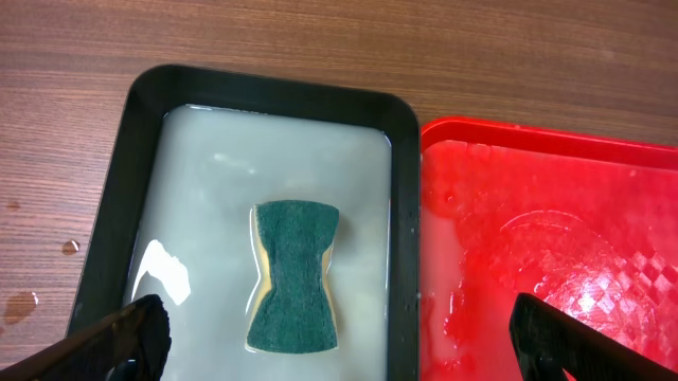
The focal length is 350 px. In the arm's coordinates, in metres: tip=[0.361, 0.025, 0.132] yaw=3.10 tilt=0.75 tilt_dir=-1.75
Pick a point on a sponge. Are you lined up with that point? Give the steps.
Sponge: at (292, 326)
Where the gripper would land, going straight down: (312, 302)
Offset right in the picture ≈ -0.010 m
Offset up in the picture ≈ -0.013 m
Picture right, in the arm's axes = (cos(yaw), sin(yaw)) = (cos(3.10), sin(3.10)) = (-0.999, 0.042)
Picture up, in the arm's axes = (-sin(yaw), cos(yaw)) = (-0.042, -0.999)
Move = offset right × picture right + offset up × picture up = -0.010 × (-0.999, 0.042) + (-0.013) × (-0.042, -0.999) = (0.011, 0.013) m
Goal = tip + move = (0.361, 0.025) + (0.011, 0.013) = (0.372, 0.038) m
Length of the move = √(0.011² + 0.013²) = 0.017 m
Lined up (within 0.02 m)? 0.017 < 0.02, so yes
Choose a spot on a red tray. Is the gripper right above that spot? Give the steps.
Red tray: at (549, 205)
Where the gripper would land, going straight down: (312, 302)
Offset right in the picture ≈ 0.190 m
Offset up in the picture ≈ 0.074 m
Picture right, in the arm's axes = (cos(yaw), sin(yaw)) = (cos(3.10), sin(3.10)) = (-0.999, 0.042)
Picture up, in the arm's axes = (-sin(yaw), cos(yaw)) = (-0.042, -0.999)
Move = offset right × picture right + offset up × picture up = 0.190 × (-0.999, 0.042) + 0.074 × (-0.042, -0.999) = (-0.193, -0.066) m
Goal = tip + move = (0.361, 0.025) + (-0.193, -0.066) = (0.168, -0.041) m
Length of the move = √((-0.193)² + (-0.066)²) = 0.204 m
Lined up (within 0.02 m)? 0.204 ≥ 0.02, so no
